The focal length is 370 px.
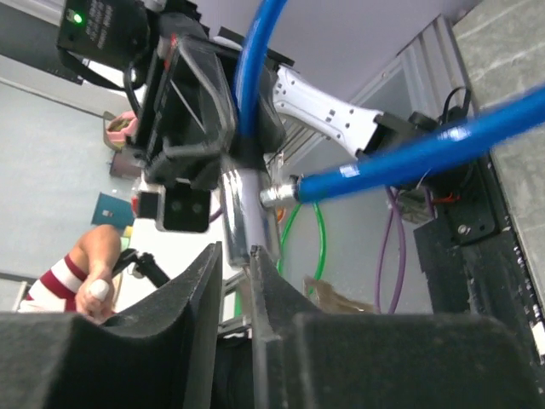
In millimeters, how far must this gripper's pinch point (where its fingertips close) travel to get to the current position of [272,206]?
27

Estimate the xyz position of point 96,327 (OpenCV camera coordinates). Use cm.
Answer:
(-1.8, 1.3, 3.6)

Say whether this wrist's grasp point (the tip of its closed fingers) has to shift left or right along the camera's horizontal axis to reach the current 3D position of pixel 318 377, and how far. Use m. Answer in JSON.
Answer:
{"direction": "right", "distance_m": 0.019}

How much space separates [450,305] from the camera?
467 millimetres

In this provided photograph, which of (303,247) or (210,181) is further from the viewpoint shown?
(303,247)

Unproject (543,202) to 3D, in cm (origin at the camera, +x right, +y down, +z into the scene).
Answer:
(29.2, -0.2, 41.3)

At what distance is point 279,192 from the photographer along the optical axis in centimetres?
16.1

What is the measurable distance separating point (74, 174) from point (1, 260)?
2.414ft

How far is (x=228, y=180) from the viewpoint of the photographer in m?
0.171

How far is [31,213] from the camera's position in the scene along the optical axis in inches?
92.17

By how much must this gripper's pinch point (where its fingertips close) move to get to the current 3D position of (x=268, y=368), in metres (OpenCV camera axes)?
(0.014, 0.004, -0.098)

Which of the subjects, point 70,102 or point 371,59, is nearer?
point 371,59

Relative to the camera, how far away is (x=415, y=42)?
0.660m

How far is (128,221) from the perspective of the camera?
247.7 centimetres

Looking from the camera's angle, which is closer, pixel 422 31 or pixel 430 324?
pixel 430 324

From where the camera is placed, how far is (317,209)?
30.04 inches

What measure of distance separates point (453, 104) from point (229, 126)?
0.488m

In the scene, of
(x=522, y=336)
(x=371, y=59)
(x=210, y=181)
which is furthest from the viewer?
(x=371, y=59)

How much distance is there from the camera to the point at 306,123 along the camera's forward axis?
0.510 meters

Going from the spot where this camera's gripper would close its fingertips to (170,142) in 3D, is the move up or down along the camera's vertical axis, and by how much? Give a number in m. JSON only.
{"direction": "up", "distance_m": 0.057}

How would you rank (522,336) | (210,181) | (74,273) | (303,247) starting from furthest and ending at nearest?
(74,273), (303,247), (522,336), (210,181)

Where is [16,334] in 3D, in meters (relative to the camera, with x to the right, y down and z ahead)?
(-0.022, 0.011, 0.031)

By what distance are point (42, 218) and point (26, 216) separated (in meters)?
0.090

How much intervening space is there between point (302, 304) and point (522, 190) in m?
0.449

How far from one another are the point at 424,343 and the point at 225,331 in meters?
1.015

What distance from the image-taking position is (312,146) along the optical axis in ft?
2.897

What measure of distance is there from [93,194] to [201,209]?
8.521 ft
